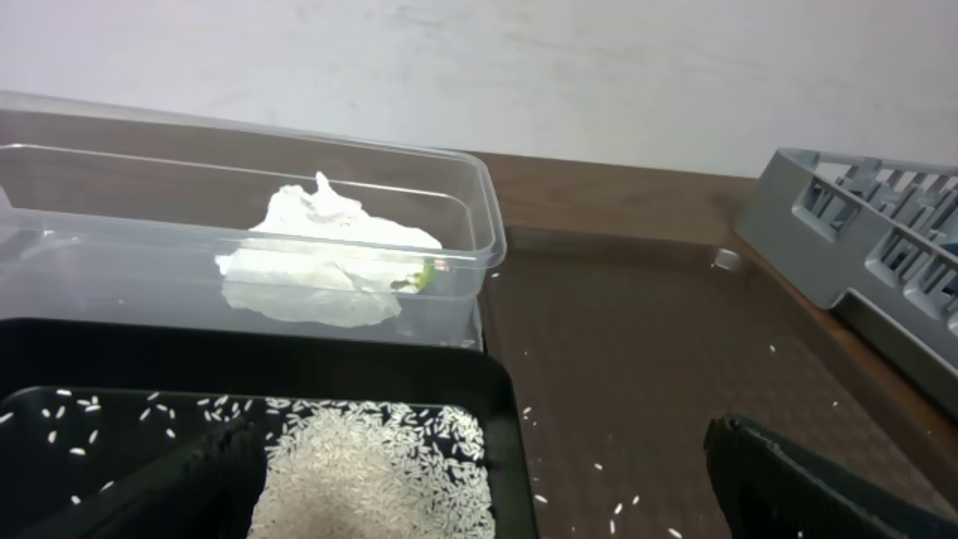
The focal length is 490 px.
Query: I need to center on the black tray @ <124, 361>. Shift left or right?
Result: left
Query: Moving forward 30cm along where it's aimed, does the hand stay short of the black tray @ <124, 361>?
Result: Nope
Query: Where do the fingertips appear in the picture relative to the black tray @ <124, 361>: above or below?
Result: Below
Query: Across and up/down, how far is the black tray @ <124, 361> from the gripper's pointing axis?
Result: 18.6cm left, 8.1cm down
